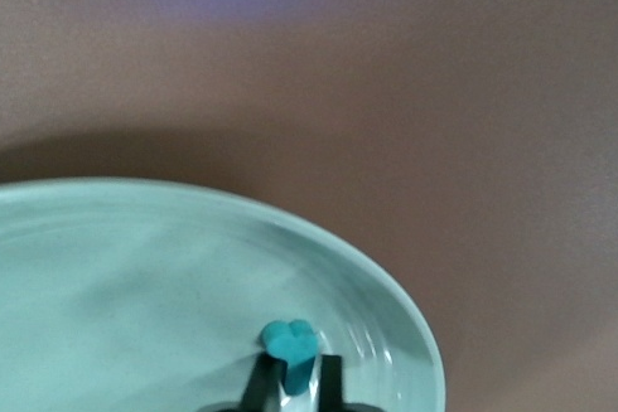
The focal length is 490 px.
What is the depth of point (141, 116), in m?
0.114
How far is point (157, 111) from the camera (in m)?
0.114
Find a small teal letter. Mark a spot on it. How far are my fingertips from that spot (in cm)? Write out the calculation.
Where the fingertips would meet: pixel (302, 386), depth ≈ 16.4 cm
Small teal letter: pixel (290, 349), depth ≈ 14.2 cm
Forward = object depth - fingertip depth = 14.2 - 16.4 = -2.2 cm
Right of the fingertips ≈ -0.2 cm
Down from the fingertips ≈ -1.9 cm
Total distance = sqrt(forward^2 + right^2 + down^2) = sqrt((-2.2)^2 + (-0.2)^2 + (-1.9)^2) = 2.9 cm
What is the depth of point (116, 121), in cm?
11.3
